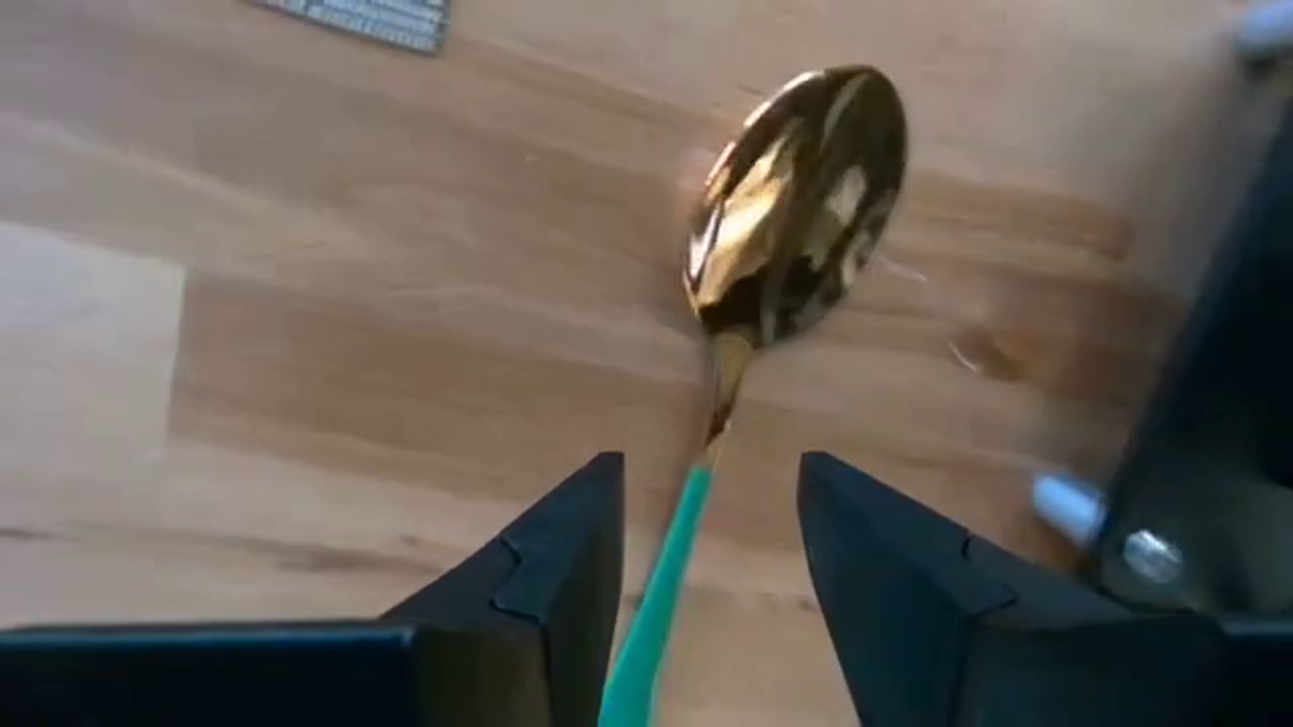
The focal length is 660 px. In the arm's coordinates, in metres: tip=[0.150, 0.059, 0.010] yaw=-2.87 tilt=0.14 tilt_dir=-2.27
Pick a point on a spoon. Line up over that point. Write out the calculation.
Spoon: at (805, 174)
Spot straight below the gripper: (695, 425)
Error right in the picture ~ 0.017 m
Error up in the picture ~ 0.048 m
Picture right, in the arm's axes = (cos(yaw), sin(yaw)) = (cos(-2.87), sin(-2.87)) = (-0.963, -0.268)
Picture up, in the arm's axes = (-sin(yaw), cos(yaw)) = (0.268, -0.963)
Move = error right * picture right + error up * picture up = 0.017 * (-0.963, -0.268) + 0.048 * (0.268, -0.963) = (-0.004, -0.051) m
Goal = tip + move = (0.150, 0.059) + (-0.004, -0.051) = (0.146, 0.008) m
Length of the move = sqrt((-0.004)**2 + (-0.051)**2) = 0.051 m
Lined up before the move (within 0.02 m)? 0.051 >= 0.02, so no
